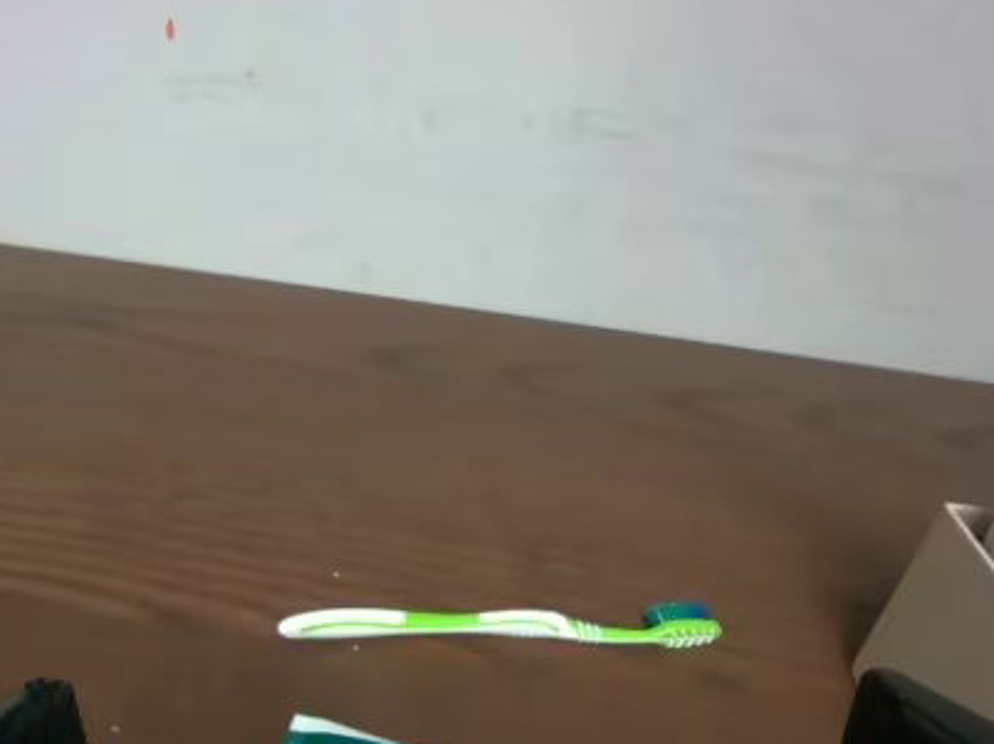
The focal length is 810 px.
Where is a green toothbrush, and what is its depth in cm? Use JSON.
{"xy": [678, 624], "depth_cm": 35.0}
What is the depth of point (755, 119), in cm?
53.2
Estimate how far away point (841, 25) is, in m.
0.500
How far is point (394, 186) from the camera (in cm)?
56.5
